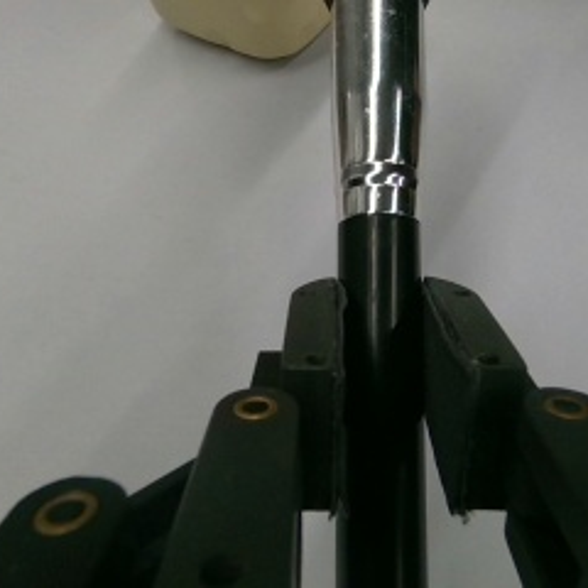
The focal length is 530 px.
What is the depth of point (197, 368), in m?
0.167
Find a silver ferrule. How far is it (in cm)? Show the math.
Pixel: (378, 25)
Edges: (336, 109), (420, 109)
Size in the image = 420 - 336 = 84 px
Physical size ≈ 1.4 cm
Distance from the camera = focal length * physical size / size in the image = 530 * 1.4 / 84 = 8.8 cm
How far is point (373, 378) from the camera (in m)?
0.084
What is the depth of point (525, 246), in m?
0.178
